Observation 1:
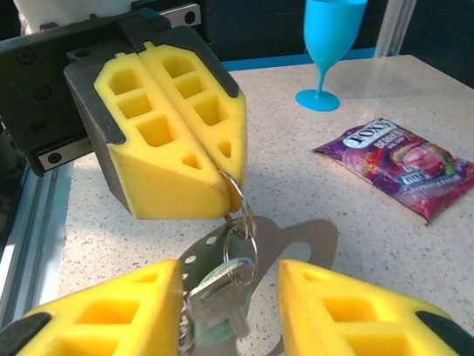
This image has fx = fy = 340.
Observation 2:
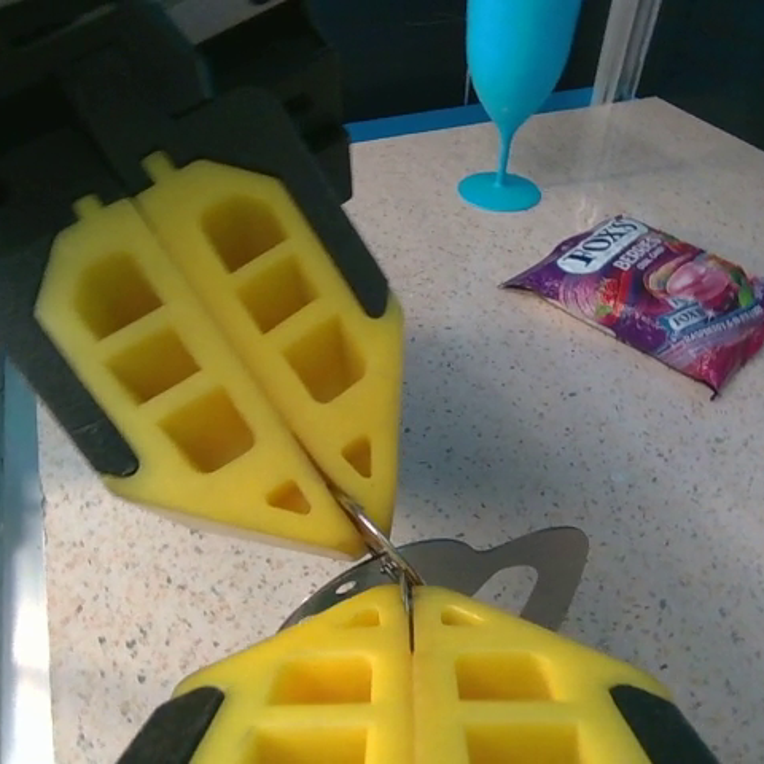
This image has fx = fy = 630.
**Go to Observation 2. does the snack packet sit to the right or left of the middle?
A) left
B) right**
B) right

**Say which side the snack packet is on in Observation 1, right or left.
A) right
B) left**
A) right

